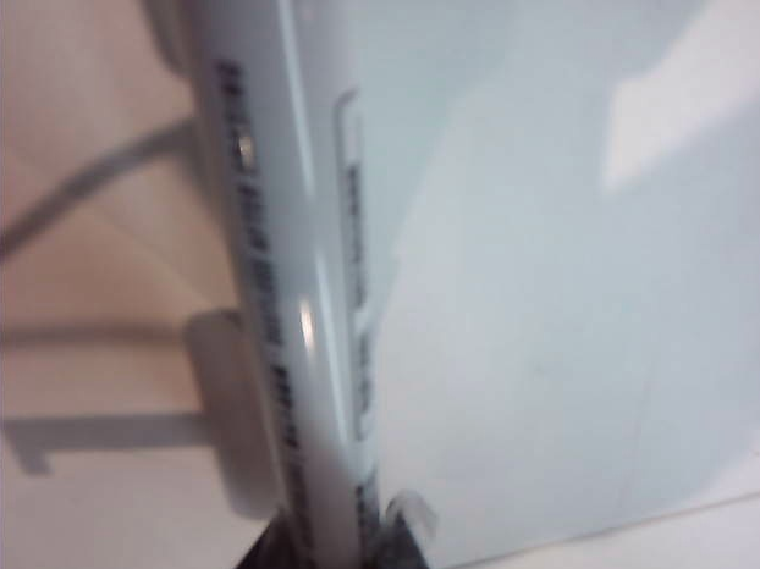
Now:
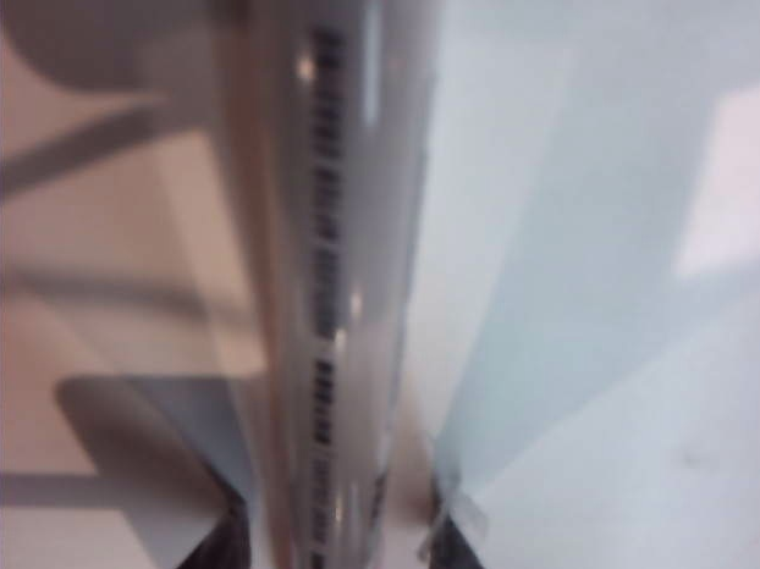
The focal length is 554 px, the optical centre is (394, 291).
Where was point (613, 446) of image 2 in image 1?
[485, 366]
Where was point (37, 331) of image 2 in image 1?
[57, 370]
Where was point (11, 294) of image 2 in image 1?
[35, 347]
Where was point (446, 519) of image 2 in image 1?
on the gripper
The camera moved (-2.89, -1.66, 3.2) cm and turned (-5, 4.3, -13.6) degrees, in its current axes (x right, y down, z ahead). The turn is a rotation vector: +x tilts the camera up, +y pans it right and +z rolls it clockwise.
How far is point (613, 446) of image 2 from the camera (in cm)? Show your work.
Match in image 1: (485, 366)
Lens distortion: small
Without the rotation = (485, 366) rotated by (5, -4.3, 13.6) degrees = (428, 331)
Disparity in x = 428 − 613 = -185 px
Pixels from centre = 428 − 394 = 34 px
Depth = (focal length × move right − pixels from centre × move ahead) / disparity = (554 × (-2.89) − 34 × 3.2) / (-185) = (-1601.06 − 108.8) / (-185) = -1709.86 / (-185) = 9.2 cm
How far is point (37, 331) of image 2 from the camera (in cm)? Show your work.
Match in image 1: (57, 370)
Lens distortion: small
Without the rotation = (57, 370) rotated by (5, -4.3, 13.6) degrees = (-6, 234)
Disparity in y = 234 − 331 = -97 px
Pixels from centre = 234 − 291 = -57 px
Depth = (focal length × move down − pixels from centre × move ahead) / disparity = (554 × (-1.66) − (-57) × 3.2) / (-97) = (-919.64 − (-182.4)) / (-97) = -737.24 / (-97) = 7.6 cm
